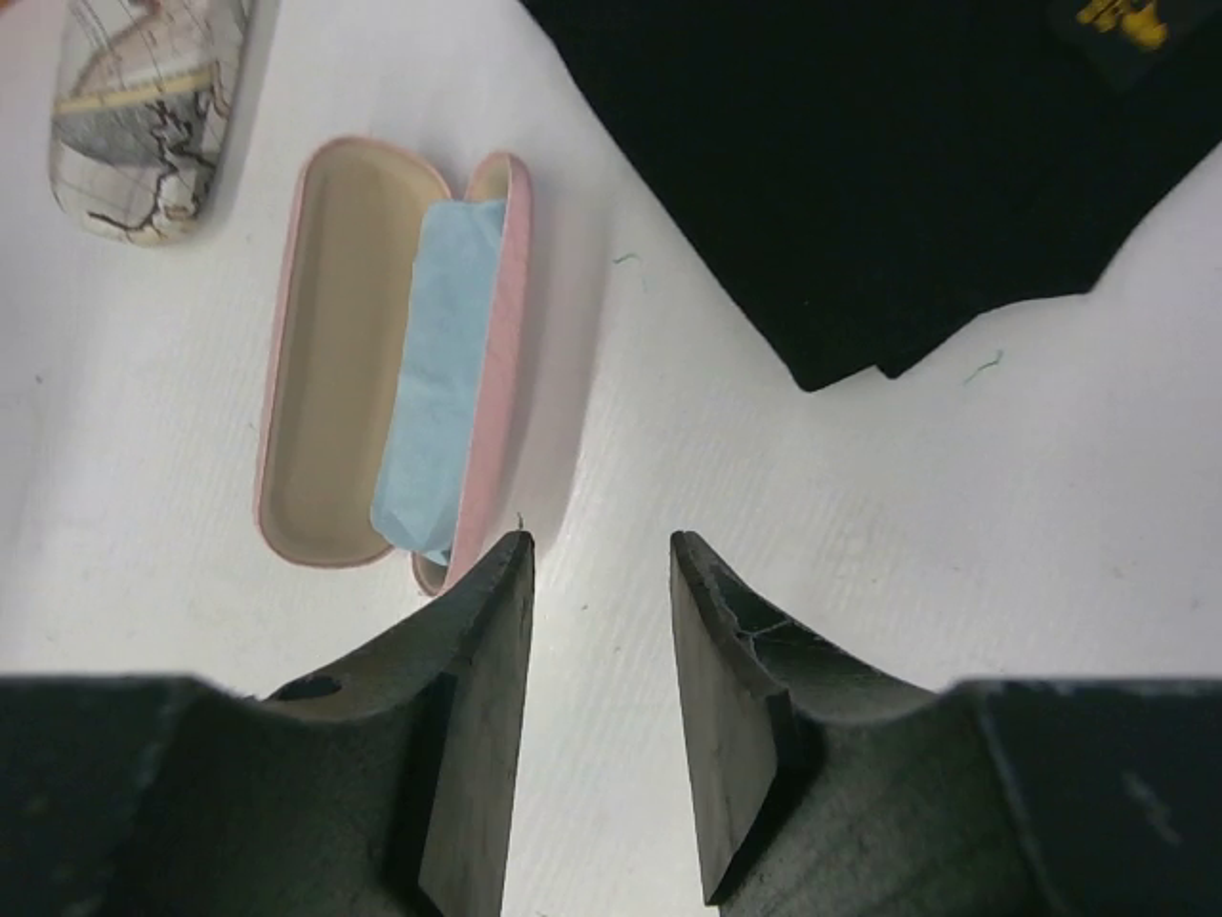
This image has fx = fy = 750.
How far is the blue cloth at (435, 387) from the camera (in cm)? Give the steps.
Real span ≈ 13.7 cm
Edge pixels: (408, 549), (468, 203)
Apparent span = √((468 − 408)² + (549 − 203)²) = 351 px
Depth = focal length × real span / apparent span = 750 × 13.7 / 351 = 29.3 cm
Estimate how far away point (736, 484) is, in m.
0.280
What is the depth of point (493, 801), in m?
0.093
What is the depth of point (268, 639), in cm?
32.4
